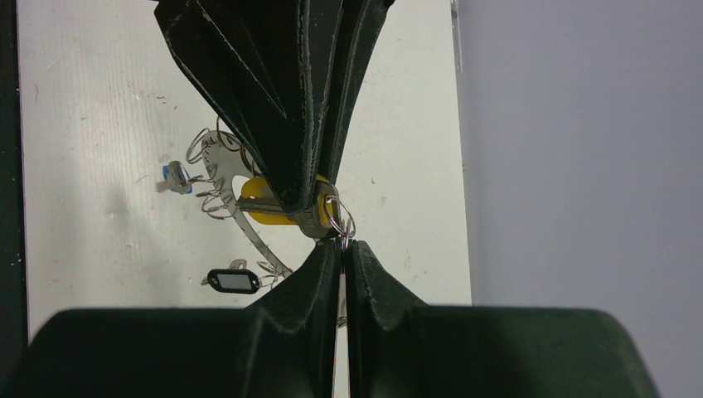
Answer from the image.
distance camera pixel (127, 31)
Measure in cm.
35.3 cm.
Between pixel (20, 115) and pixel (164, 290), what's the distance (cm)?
19.4 cm.
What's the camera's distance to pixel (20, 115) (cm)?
29.4 cm.
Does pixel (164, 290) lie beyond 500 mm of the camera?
No.
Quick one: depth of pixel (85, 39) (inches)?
13.0 in.
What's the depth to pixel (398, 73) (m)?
0.644 m.
